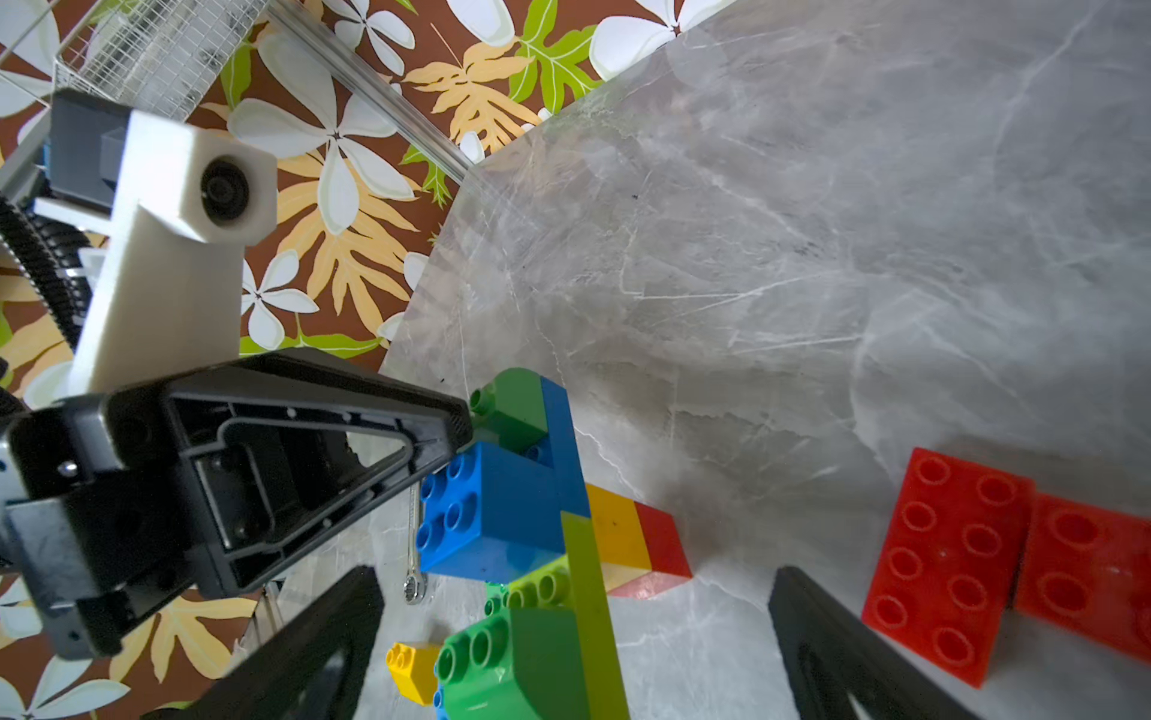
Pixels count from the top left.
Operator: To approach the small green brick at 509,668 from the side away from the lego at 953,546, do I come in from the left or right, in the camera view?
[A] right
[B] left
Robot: B
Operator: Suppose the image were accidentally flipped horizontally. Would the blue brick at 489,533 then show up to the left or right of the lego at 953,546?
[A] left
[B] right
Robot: B
